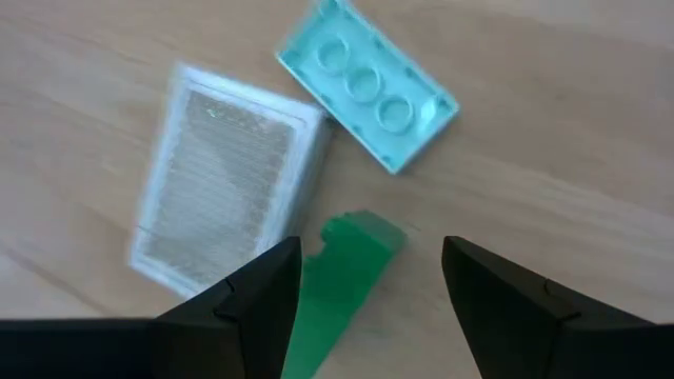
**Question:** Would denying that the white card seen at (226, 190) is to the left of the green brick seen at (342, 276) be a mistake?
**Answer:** Yes.

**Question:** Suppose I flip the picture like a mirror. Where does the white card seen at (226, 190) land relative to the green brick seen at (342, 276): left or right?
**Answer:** Right.

